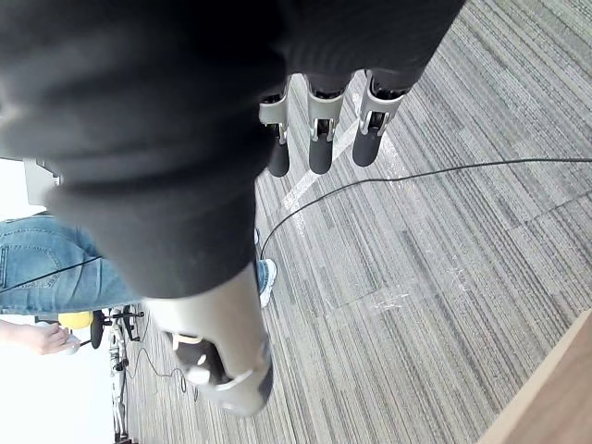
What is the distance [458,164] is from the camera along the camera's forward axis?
646 mm

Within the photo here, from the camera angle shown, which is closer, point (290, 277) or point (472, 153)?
point (472, 153)

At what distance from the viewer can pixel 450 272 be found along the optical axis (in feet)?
2.128

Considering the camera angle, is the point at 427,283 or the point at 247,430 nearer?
the point at 427,283

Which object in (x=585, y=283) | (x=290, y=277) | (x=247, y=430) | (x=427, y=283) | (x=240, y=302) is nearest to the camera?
(x=240, y=302)

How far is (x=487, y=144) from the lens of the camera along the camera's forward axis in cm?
60.1

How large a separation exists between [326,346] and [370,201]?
49.4cm

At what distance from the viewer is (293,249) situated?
3.511 ft

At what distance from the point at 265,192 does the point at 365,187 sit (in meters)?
0.555

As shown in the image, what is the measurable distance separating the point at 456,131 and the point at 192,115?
762 millimetres

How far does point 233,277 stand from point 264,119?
0.346 feet

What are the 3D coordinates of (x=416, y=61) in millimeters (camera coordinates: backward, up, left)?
(-85, 52, -39)

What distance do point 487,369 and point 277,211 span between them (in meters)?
0.847

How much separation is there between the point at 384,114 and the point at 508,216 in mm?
596

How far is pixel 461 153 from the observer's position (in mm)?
643

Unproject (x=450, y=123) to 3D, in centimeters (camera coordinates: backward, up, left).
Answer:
(-66.1, 25.6, -38.6)

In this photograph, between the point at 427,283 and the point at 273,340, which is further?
the point at 273,340

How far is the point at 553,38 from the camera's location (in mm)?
516

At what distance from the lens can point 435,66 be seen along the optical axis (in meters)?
0.694

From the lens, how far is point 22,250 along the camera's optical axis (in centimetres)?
75.9

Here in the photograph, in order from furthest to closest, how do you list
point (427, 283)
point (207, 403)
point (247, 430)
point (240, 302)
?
point (207, 403), point (247, 430), point (427, 283), point (240, 302)

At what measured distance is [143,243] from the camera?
49 mm

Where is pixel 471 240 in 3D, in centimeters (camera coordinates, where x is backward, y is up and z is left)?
(-61.8, -1.9, -40.6)
